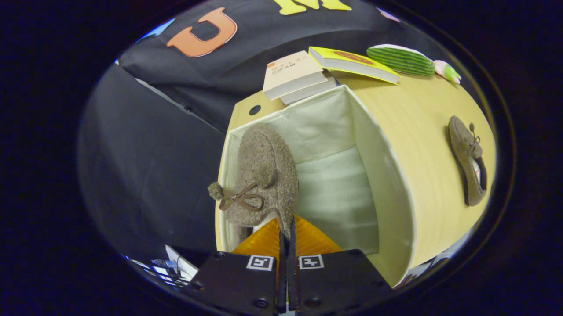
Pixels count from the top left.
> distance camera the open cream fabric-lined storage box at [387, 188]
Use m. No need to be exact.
0.13m from the camera.
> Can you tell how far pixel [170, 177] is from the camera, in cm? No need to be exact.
Roughly 58cm from the viewpoint.
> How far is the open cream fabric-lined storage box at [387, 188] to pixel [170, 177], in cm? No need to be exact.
Approximately 85cm.
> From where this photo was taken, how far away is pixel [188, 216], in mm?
It's roughly 642mm from the lens.
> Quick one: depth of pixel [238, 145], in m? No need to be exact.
Depth: 0.21m.
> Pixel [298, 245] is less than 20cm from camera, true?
Yes
